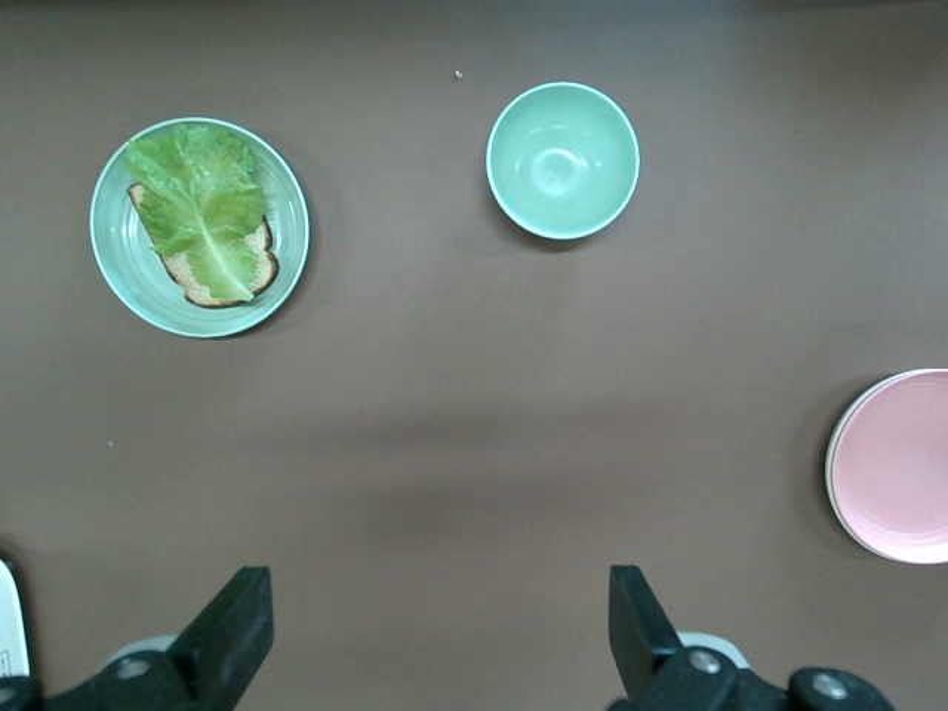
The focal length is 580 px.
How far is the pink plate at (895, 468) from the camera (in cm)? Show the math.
Physical size ~ 18.3 cm
Edge pixels: (885, 378), (885, 557)
Size in pixels = 557 - 378 = 179 px
Depth = focal length * physical size / size in pixels = 580 * 18.3 / 179 = 59.3 cm
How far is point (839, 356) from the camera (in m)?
0.577
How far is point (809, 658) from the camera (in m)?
0.602
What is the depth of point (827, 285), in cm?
57.1
